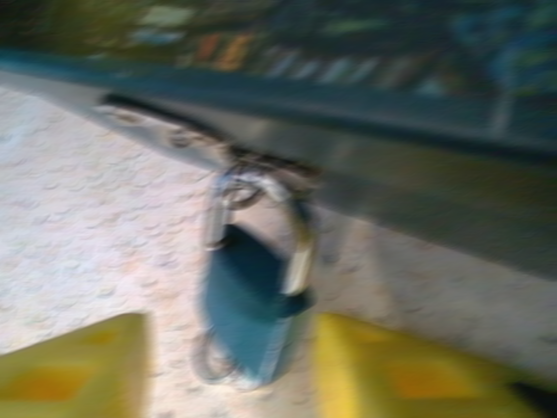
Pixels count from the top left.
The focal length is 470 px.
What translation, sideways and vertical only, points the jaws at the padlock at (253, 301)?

0.4 centimeters right and 1.0 centimeters up

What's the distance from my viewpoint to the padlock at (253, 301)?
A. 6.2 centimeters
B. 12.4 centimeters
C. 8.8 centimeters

C

